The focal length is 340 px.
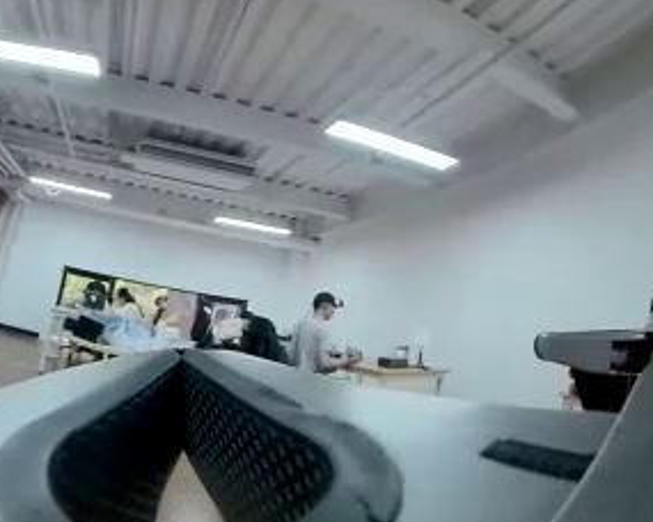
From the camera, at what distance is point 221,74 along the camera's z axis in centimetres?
249.1

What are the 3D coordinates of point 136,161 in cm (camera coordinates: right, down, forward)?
(-213.5, -110.5, 345.6)

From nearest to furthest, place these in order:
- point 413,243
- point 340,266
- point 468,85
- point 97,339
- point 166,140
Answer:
point 97,339
point 468,85
point 166,140
point 413,243
point 340,266

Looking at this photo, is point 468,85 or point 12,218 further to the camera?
point 12,218

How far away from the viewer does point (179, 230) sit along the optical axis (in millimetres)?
5383

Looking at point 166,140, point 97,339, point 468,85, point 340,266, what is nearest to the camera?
point 97,339

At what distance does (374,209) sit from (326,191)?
29.93 inches

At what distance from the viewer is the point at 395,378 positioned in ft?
9.914

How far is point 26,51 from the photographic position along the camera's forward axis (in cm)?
123.9

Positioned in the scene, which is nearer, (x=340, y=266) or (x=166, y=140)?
(x=166, y=140)

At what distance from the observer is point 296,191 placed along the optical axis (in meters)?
5.210

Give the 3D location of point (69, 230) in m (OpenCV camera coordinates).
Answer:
(-3.975, -0.322, 4.497)

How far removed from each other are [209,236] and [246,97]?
10.742 feet

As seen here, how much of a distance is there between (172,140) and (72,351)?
134.76 inches

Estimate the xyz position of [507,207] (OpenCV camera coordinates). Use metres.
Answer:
(1.798, -0.453, 3.540)

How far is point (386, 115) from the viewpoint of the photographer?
3246mm

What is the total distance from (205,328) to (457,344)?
3.903 metres

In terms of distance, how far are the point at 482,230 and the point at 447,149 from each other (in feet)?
3.079

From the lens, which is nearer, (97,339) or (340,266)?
(97,339)

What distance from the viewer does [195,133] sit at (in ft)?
11.460

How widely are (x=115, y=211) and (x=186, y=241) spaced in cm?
128.8

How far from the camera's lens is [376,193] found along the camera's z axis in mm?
5255

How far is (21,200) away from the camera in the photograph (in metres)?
4.020
